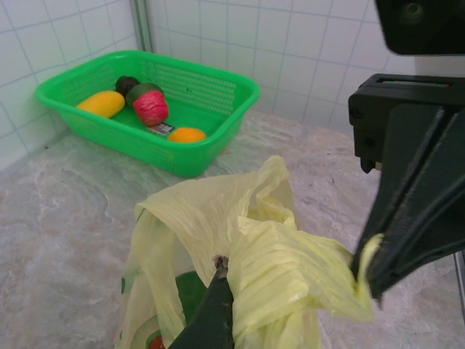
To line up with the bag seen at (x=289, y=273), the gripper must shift right.
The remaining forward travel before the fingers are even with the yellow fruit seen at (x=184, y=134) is 15 inches.
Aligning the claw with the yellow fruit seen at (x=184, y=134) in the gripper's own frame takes 3 inches left and 3 inches down.
